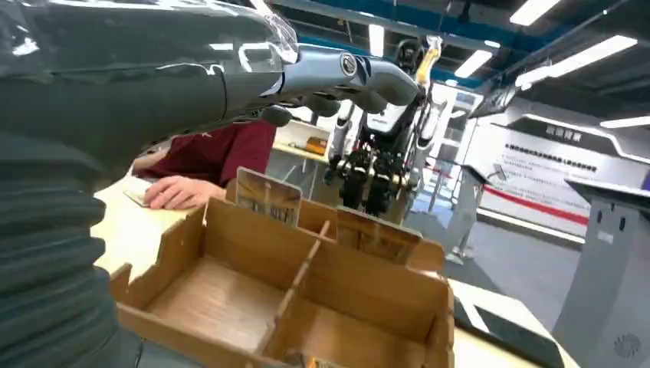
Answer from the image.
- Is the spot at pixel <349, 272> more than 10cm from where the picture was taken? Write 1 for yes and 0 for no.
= 1
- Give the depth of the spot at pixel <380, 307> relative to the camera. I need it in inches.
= 9.4
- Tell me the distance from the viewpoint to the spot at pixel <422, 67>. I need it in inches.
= 72.6
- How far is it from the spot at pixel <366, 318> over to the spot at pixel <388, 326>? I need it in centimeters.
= 1.7
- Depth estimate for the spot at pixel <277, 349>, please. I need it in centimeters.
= 20.1
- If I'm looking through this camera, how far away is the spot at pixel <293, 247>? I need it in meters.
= 0.249
